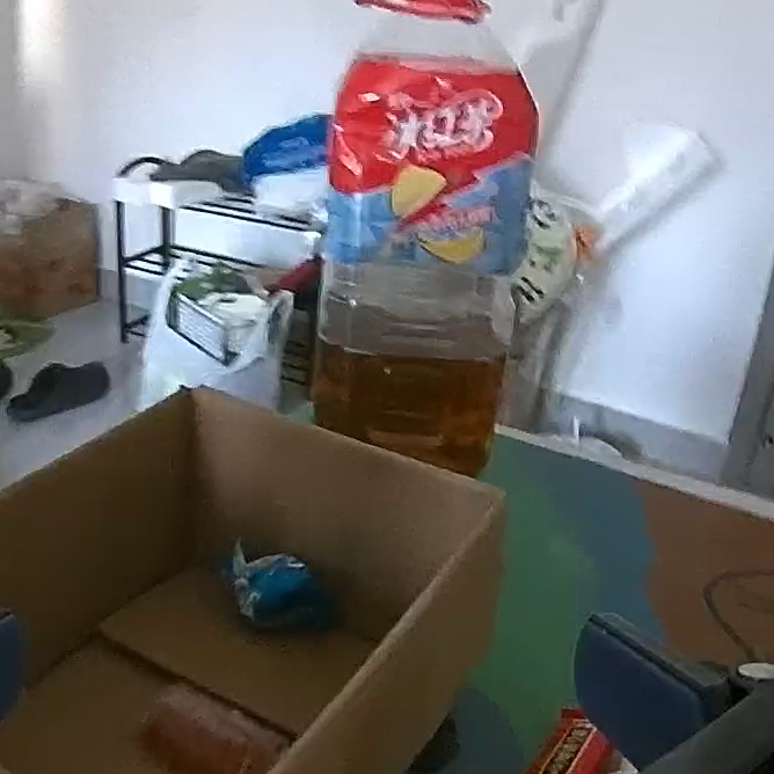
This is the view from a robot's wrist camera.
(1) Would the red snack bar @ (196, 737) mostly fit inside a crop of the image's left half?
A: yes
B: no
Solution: A
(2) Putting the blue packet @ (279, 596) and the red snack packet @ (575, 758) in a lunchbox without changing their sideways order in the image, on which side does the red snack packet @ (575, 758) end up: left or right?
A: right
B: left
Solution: A
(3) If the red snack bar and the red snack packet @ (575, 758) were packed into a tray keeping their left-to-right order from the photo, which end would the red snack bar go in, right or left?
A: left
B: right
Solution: A
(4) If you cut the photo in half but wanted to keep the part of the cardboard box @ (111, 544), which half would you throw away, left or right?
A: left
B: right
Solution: B
